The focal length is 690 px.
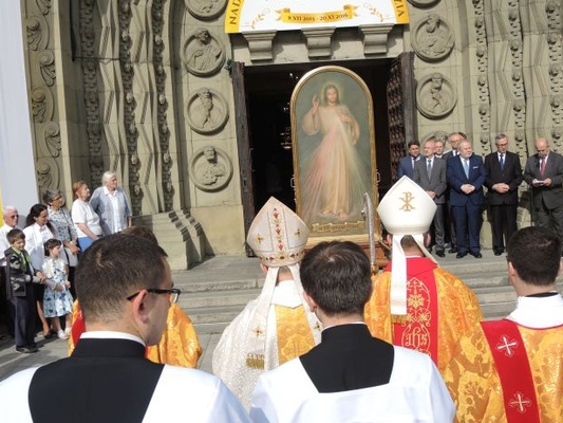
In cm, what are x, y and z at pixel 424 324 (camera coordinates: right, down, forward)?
(76, 60, 367)

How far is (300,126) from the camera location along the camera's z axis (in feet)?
30.0

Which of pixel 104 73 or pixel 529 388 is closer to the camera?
pixel 529 388

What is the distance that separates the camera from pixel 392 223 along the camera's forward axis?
407 cm

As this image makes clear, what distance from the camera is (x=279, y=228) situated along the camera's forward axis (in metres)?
3.76

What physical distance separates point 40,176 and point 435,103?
18.8ft

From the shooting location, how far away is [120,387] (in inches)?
63.2

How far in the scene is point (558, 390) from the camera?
2516mm

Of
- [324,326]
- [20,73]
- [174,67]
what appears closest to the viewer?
[324,326]

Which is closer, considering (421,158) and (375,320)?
(375,320)

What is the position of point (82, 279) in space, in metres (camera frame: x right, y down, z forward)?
(-0.51, 0.17, 1.77)

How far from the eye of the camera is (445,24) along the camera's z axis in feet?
33.7

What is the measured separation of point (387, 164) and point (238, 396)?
1053 cm

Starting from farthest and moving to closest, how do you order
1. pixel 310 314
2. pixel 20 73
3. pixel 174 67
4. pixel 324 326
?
pixel 174 67
pixel 20 73
pixel 310 314
pixel 324 326

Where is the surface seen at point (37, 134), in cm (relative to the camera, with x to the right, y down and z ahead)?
(-306, -96, 871)

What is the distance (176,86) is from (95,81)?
1.37 m

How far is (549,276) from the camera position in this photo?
8.20 ft

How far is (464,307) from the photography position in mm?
3673

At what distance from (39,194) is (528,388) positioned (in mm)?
7405

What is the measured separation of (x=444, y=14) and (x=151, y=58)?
4404 millimetres

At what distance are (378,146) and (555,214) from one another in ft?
18.7

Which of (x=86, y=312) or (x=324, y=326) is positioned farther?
(x=324, y=326)

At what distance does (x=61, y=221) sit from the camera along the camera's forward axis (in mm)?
8174
